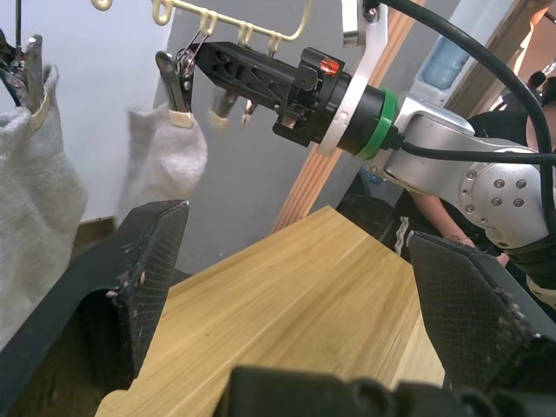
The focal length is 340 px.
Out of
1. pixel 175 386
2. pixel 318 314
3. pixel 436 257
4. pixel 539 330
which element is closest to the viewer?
pixel 539 330

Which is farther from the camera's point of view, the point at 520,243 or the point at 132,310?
the point at 520,243

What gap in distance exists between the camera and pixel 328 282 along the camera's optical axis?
48.2cm

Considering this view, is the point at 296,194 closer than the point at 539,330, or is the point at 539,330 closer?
the point at 539,330

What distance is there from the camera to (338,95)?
8.22 inches

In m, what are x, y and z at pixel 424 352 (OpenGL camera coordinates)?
(0.178, -0.174, -0.411)

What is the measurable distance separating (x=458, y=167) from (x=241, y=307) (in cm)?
27.6

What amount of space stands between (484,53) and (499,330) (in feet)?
0.497

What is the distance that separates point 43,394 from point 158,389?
0.277 m

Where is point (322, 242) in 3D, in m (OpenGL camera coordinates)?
(0.074, -0.057, -0.567)

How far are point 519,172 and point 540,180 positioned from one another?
0.012m

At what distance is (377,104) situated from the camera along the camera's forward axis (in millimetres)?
215

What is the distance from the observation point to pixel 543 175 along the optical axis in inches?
7.90

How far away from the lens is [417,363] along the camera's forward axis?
1.294 ft

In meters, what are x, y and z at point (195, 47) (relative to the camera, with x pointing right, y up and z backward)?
(-0.049, 0.096, -0.203)

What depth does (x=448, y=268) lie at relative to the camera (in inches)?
3.33

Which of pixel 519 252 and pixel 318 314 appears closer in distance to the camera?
pixel 519 252

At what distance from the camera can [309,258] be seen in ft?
1.707

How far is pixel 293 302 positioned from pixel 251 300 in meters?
0.054

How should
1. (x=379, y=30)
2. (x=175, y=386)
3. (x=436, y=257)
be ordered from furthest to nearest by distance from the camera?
(x=175, y=386), (x=379, y=30), (x=436, y=257)

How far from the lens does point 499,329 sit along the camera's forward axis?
67 millimetres

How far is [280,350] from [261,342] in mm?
21

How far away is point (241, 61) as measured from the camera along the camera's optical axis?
0.670 feet
